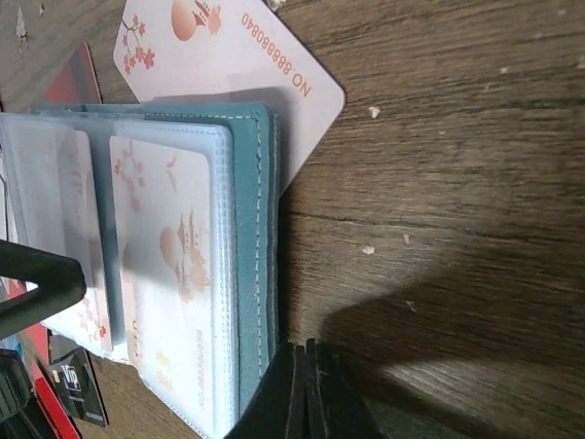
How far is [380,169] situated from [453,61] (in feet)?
0.073

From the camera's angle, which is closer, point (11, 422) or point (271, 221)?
point (271, 221)

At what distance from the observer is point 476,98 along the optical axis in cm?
6.3

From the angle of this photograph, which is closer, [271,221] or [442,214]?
[442,214]

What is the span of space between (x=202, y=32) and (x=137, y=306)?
9.0 centimetres

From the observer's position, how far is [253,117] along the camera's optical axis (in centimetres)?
8.8

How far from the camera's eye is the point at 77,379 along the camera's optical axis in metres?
0.235

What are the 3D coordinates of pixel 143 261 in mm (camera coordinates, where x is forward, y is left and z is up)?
(127, 47, -13)

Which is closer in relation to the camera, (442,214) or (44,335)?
(442,214)

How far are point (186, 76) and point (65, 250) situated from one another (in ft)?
0.295

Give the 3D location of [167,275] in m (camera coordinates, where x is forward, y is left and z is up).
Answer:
(0.118, 0.037, -0.016)

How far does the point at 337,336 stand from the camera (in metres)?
0.092

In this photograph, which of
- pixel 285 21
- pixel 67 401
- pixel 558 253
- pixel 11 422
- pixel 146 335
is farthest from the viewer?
pixel 11 422

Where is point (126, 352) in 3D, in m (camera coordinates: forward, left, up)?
(0.156, 0.065, -0.052)

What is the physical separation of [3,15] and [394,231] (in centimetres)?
24.4

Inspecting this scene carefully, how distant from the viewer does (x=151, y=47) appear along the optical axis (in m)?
0.122

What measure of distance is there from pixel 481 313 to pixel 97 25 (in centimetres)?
15.4

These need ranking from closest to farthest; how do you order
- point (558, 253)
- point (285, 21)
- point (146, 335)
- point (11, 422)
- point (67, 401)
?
point (558, 253) → point (285, 21) → point (146, 335) → point (67, 401) → point (11, 422)

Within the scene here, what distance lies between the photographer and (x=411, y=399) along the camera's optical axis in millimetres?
82

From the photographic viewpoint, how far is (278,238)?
10.0 cm

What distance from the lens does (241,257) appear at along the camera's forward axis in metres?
0.097

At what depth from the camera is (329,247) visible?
8.9 cm

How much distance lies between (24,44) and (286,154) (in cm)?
18.4
